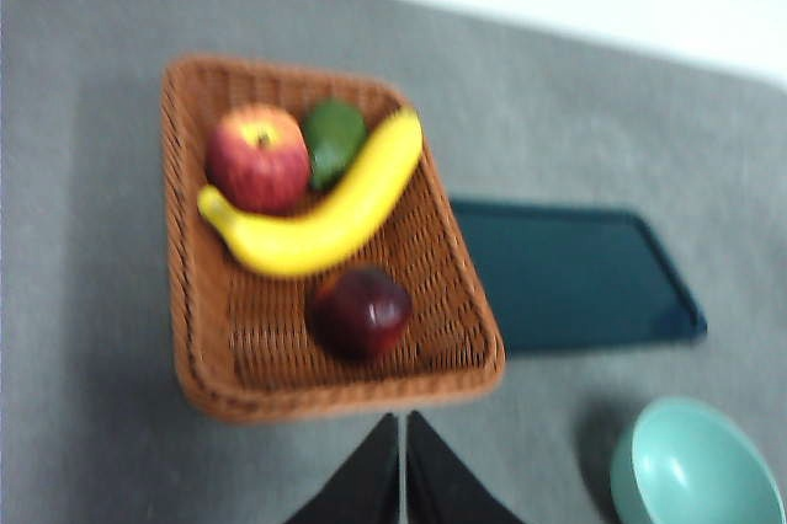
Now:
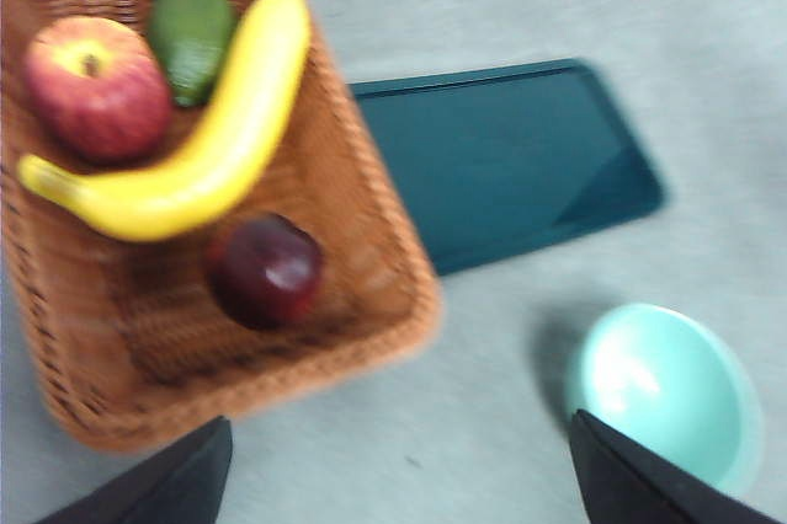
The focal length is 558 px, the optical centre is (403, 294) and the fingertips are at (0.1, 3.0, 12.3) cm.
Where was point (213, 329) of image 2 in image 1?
[304, 354]
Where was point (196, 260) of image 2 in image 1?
[300, 303]
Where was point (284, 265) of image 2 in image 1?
[383, 304]
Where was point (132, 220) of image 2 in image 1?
[265, 255]
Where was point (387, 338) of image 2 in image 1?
[459, 378]
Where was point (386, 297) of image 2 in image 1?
[457, 352]
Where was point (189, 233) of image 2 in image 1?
[300, 278]
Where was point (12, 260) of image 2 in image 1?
[175, 260]
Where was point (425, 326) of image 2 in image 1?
[492, 378]
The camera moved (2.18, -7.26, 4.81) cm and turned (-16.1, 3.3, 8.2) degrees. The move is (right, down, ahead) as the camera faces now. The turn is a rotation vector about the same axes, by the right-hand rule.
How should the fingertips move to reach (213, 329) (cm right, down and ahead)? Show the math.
Same point in image 1: (304, 354)
Lens distortion: small
With the camera's turn undone = (304, 354) rotated by (16.1, -3.3, -8.2) degrees = (268, 213)
Parallax in y = 213 - 329 = -116 px
Pixels from centre = 213 - 294 = -81 px
Depth = (focal length × move down - pixels from centre × move ahead) / parallax = (558 × (-7.26) - (-81) × 4.81) / (-116) = (-4051.08 - (-389.61)) / (-116) = -3661.47 / (-116) = 31.6 cm
Right of the camera = (x - centre x) × depth / focal length = (213 - 403) × 31.6 / 558 = -10.8 cm
Down from the camera = (y - centre y) × depth / focal length = (329 - 294) × 31.6 / 558 = 2.0 cm
Offset = (right, down, depth) - fingertips = (-10.8, 2.0, 31.6) - (0.1, 3.0, 12.3) = (-10.9, -1.0, 19.3) cm
Between the fingers? no
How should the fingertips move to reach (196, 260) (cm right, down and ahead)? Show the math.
Same point in image 1: (300, 303)
Lens distortion: small
With the camera's turn undone = (300, 303) rotated by (16.1, -3.3, -8.2) degrees = (253, 160)
Parallax in y = 160 - 260 = -100 px
Pixels from centre = 160 - 294 = -134 px
Depth = (focal length × move down - pixels from centre × move ahead) / parallax = (558 × (-7.26) - (-134) × 4.81) / (-100) = (-4051.08 - (-644.54)) / (-100) = -3406.54 / (-100) = 34.1 cm
Right of the camera = (x - centre x) × depth / focal length = (196 - 403) × 34.1 / 558 = -12.7 cm
Down from the camera = (y - centre y) × depth / focal length = (260 - 294) × 34.1 / 558 = -2.1 cm
Offset = (right, down, depth) - fingertips = (-12.7, -2.1, 34.1) - (0.1, 3.0, 12.3) = (-12.8, -5.1, 21.8) cm
Between the fingers? no
